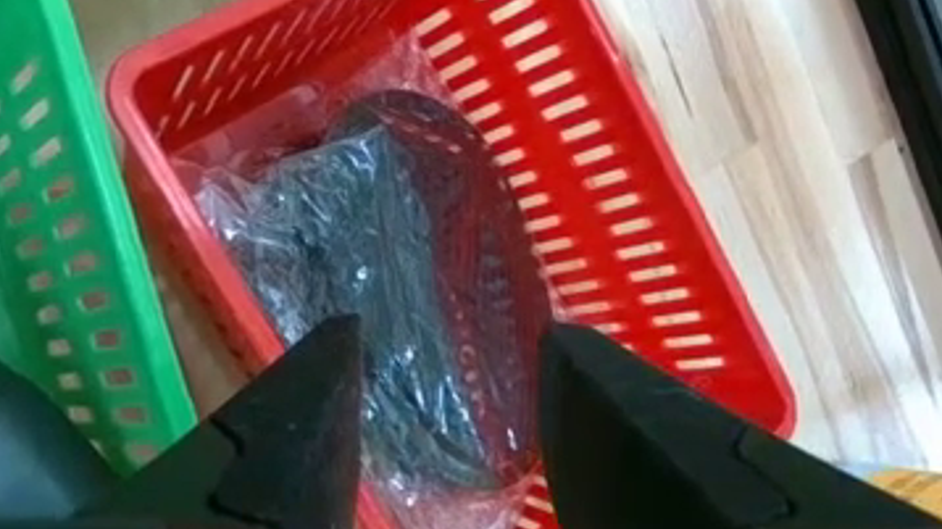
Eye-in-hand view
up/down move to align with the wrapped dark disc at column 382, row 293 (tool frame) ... 2.4 cm down.
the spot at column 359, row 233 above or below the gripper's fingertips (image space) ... Above.
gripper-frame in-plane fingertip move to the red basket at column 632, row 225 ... 5.8 cm right; 2.6 cm down.
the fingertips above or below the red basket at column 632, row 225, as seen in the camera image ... Below.
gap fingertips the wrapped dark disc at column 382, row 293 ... 6.9 cm.
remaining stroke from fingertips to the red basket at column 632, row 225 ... 10.7 cm.
